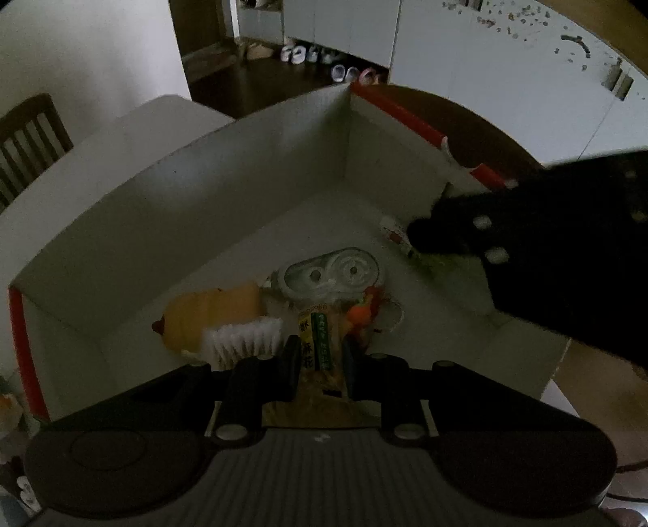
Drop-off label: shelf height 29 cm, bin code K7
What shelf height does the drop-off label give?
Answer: 29 cm
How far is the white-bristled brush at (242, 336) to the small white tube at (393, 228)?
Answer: They're about 15.3cm apart.
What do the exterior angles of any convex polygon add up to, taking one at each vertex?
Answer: They always add up to 360 degrees.
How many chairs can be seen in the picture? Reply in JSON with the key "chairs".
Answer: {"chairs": 1}
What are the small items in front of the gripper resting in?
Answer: A white box with red edges
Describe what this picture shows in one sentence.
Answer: A black gripper reaches into a white box with red edges that holds a few small items, including a white-bristled brush and a tube, in a dimly lit room.
